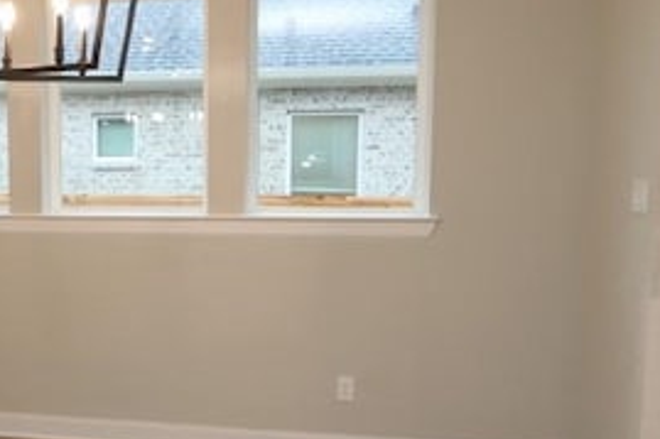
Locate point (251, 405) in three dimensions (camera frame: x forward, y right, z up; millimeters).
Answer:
(3686, -396, -925)

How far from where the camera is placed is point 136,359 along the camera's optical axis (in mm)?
3662

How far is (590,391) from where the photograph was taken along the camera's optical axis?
3.59 m

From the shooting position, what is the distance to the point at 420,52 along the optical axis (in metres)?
3.70

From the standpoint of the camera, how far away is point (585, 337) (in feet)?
12.0

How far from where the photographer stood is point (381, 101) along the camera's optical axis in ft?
12.2

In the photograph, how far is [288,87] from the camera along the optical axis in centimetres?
370

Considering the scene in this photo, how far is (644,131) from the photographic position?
10.4ft

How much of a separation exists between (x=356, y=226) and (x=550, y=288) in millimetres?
892

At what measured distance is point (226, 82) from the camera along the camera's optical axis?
3597 millimetres

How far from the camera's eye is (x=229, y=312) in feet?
12.0

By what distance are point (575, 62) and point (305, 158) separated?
1.22 meters

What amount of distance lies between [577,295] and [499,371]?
0.48m

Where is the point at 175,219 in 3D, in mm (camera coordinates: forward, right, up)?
(3601, -760, -1)

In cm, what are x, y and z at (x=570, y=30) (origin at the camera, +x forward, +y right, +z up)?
(361, 98, 81)

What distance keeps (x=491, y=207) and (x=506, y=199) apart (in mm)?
69

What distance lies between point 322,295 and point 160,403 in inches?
38.8

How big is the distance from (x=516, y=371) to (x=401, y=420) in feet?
1.85
